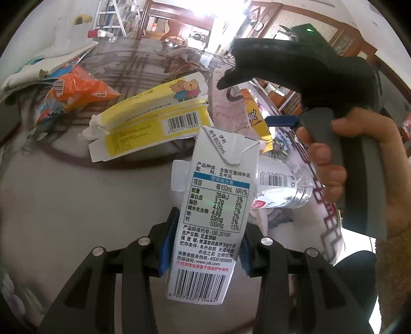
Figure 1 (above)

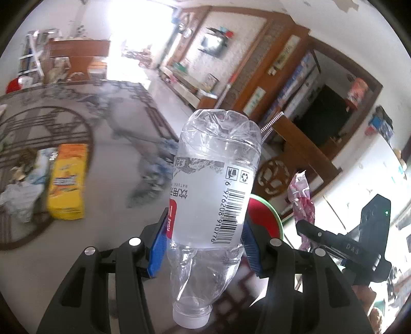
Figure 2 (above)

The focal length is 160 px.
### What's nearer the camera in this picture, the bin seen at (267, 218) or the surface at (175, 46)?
The bin seen at (267, 218).

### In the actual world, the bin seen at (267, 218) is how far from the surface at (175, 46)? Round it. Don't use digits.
Four hundred seventy-two centimetres.

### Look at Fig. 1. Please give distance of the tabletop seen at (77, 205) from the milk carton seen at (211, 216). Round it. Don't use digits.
Thirteen centimetres.

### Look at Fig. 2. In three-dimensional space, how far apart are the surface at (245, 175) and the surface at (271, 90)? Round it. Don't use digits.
Two hundred thirty-three centimetres.

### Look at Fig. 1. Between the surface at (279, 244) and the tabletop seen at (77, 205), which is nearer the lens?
The surface at (279, 244).

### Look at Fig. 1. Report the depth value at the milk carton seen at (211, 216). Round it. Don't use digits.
Nine centimetres.

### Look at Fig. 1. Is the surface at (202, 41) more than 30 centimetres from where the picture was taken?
Yes.

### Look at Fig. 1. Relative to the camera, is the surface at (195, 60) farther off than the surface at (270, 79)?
Yes.

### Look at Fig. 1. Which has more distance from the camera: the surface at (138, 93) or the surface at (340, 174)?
The surface at (138, 93).

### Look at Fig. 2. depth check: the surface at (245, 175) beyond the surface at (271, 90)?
No.

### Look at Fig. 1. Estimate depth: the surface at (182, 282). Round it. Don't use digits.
Eight centimetres.

